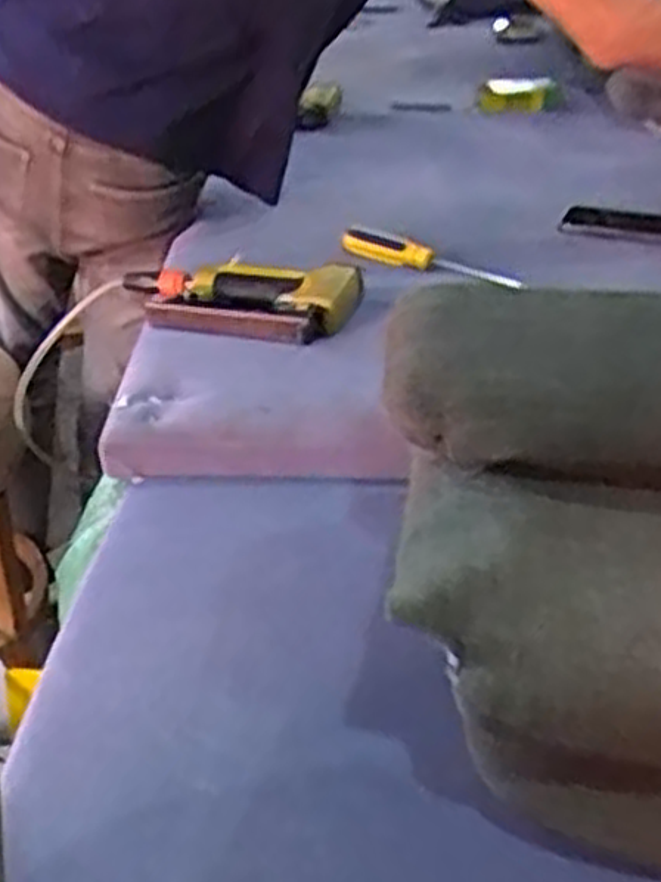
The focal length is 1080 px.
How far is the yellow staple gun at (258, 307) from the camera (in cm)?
113.0
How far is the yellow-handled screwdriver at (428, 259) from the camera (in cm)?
119.0
